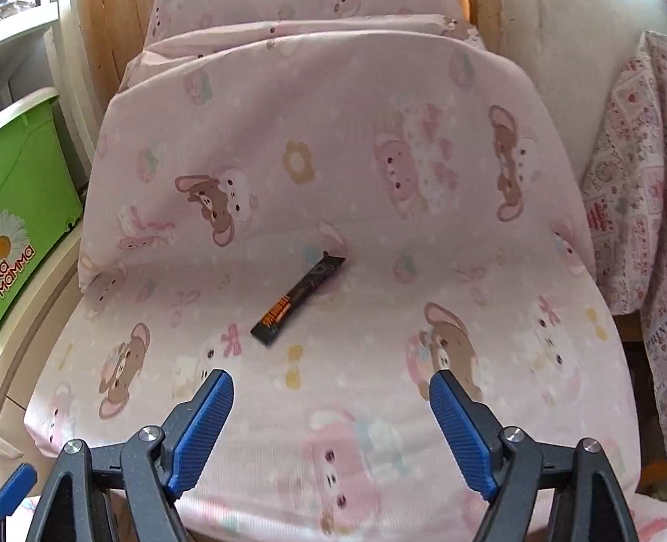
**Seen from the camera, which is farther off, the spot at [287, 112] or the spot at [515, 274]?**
spot at [515, 274]

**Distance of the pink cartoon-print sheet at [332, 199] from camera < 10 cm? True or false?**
False

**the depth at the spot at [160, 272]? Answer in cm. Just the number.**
29.1

